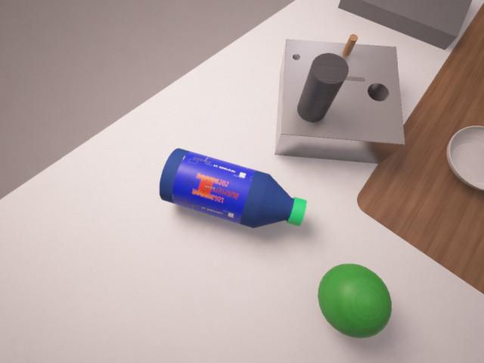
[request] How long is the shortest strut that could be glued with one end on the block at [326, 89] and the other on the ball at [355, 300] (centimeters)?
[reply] 12.6
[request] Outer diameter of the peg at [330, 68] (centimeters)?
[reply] 3.3
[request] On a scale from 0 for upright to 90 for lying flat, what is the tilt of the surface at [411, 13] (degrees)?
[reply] 89
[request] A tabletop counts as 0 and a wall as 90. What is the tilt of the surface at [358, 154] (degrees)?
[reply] 90
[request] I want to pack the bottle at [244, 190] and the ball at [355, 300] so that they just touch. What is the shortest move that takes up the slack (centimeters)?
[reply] 5.2
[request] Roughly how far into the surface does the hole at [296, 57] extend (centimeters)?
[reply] 0.6
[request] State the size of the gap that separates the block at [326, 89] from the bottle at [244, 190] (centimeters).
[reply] 4.0
